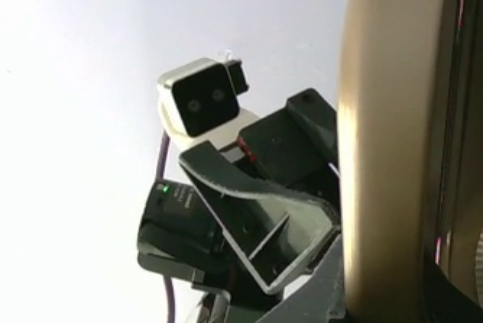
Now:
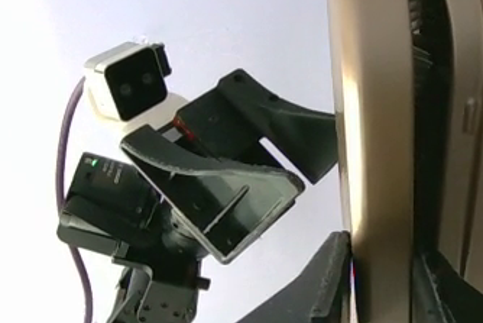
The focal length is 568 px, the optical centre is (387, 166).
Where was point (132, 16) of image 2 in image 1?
[218, 30]
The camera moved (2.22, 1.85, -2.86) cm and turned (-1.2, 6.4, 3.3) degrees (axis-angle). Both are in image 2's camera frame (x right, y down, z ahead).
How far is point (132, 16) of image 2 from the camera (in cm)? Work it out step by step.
Match in image 1: (218, 30)
Lens distortion: small
Without the rotation = (218, 30) rotated by (1.2, -6.4, -3.3) degrees = (137, 24)
Shift in y = 24 - 16 = 8 px, too small to triangulate
Depth ~ 77.9 cm
